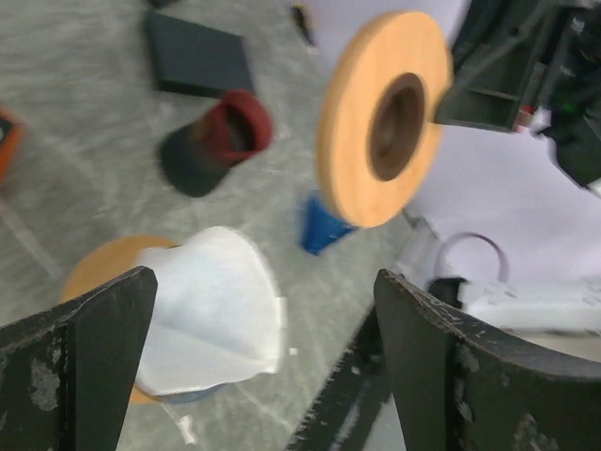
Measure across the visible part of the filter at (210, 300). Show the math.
Real span: about 9.0 cm
Edge pixels: (210, 227), (210, 387)
Span in pixels = 387 - 227 = 160 px
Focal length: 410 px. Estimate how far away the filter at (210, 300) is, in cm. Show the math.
Depth = focal length * real span / span in pixels = 410 * 9.0 / 160 = 23.1 cm
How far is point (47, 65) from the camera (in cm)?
43.8
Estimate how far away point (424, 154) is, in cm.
26.4
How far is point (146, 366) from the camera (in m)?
0.202
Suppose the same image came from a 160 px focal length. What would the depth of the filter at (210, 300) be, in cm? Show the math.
Depth = focal length * real span / span in pixels = 160 * 9.0 / 160 = 9.0 cm
